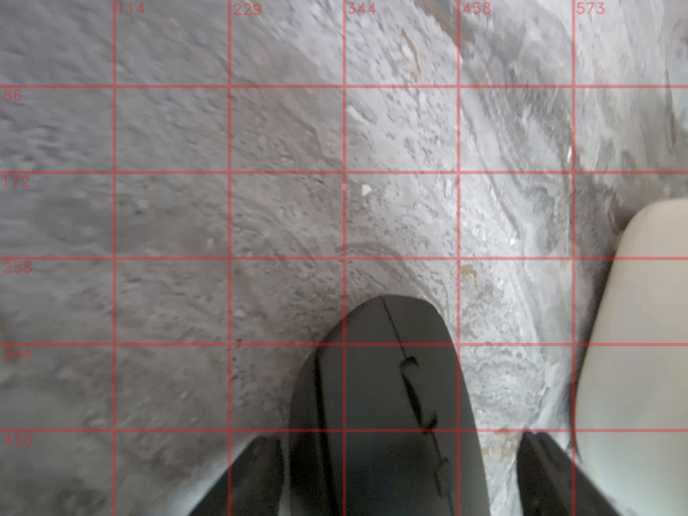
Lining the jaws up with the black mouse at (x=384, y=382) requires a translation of 0.2 inches to the left and 0.4 inches up.
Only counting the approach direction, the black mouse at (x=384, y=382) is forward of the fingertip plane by 0.4 inches.
